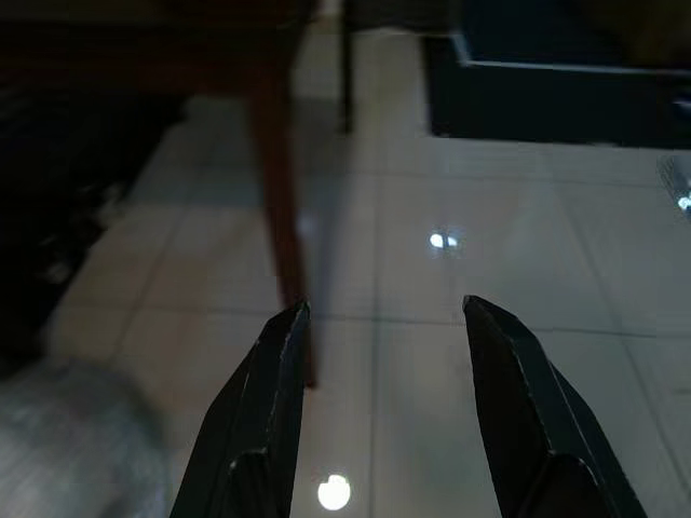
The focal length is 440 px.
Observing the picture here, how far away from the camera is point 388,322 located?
3.331 ft

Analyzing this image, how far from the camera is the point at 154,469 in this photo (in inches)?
31.45

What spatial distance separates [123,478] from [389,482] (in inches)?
17.80

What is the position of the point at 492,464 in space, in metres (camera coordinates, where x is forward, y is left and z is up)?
(0.088, -0.028, -0.041)

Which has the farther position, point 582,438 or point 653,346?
point 653,346

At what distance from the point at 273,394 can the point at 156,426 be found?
916mm

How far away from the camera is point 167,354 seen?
3.130ft

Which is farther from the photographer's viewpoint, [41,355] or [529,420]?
[41,355]

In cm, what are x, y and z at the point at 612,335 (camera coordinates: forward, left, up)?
(100.1, -59.5, -17.6)

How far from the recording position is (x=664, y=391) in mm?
921

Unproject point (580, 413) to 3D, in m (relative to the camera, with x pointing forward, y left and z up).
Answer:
(0.073, -0.038, -0.026)

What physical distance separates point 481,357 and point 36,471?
66.8 cm

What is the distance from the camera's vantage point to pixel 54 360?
36.06 inches

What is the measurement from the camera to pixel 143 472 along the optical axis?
0.768m

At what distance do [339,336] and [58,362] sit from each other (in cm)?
58.8

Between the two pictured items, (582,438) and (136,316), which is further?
(136,316)

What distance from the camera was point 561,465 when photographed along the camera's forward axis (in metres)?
0.067

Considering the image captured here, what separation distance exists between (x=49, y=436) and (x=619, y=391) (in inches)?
39.97

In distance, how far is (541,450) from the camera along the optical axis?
0.227 ft

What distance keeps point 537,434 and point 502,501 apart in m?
0.020

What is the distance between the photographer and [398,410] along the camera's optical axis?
34.80 inches
